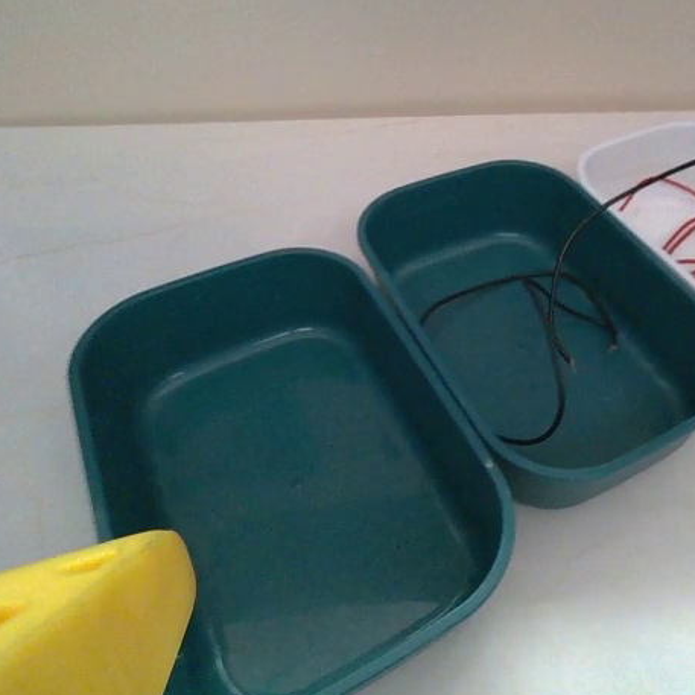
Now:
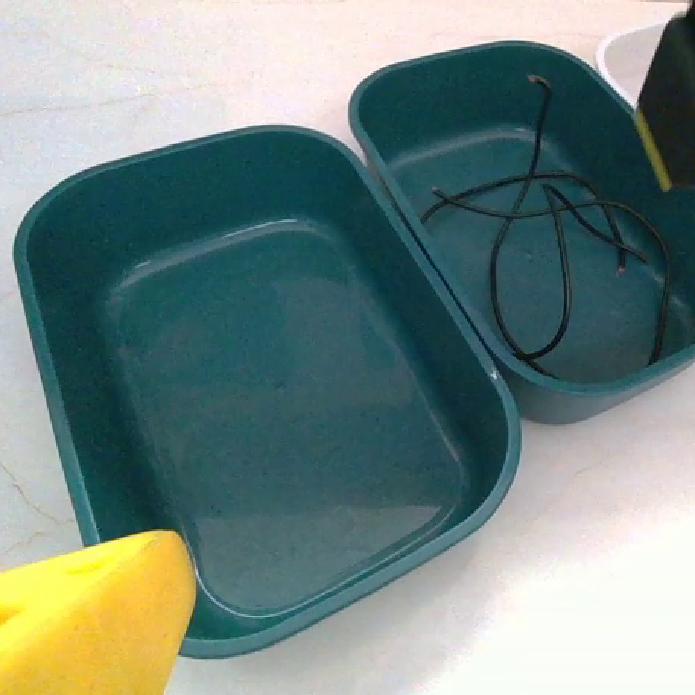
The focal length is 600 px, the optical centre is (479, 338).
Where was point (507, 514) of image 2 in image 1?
[511, 598]
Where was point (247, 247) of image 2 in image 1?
[268, 355]
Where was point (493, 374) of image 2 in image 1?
[488, 464]
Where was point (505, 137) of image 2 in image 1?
[500, 243]
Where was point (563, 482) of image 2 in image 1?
[564, 564]
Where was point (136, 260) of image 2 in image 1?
[171, 372]
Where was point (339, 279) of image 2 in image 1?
[352, 380]
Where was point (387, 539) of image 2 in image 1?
[397, 625]
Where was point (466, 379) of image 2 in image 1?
[465, 469]
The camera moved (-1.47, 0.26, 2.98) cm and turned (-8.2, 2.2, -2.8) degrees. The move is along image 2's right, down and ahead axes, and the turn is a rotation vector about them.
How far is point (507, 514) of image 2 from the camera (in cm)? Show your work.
Same point in image 1: (511, 598)
Lens distortion: small
With the camera's turn undone = (511, 598) rotated by (8.2, -2.2, 2.8) degrees = (477, 502)
Parallax in x = 477 − 507 = -30 px
Pixels from centre = 477 − 479 = -2 px
Depth = (focal length × move right − pixels from centre × move ahead) / parallax = (600 × (-1.47) − (-2) × 2.98) / (-30) = (-882 − (-5.96)) / (-30) = -876.04 / (-30) = 29.2 cm
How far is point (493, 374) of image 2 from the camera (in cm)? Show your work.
Same point in image 1: (488, 464)
Lens distortion: small
With the camera's turn undone = (488, 464) rotated by (8.2, -2.2, 2.8) degrees = (461, 376)
Parallax in x = 461 − 493 = -32 px
Pixels from centre = 461 − 479 = -18 px
Depth = (focal length × move right − pixels from centre × move ahead) / parallax = (600 × (-1.47) − (-18) × 2.98) / (-32) = (-882 − (-53.64)) / (-32) = -828.36 / (-32) = 25.9 cm
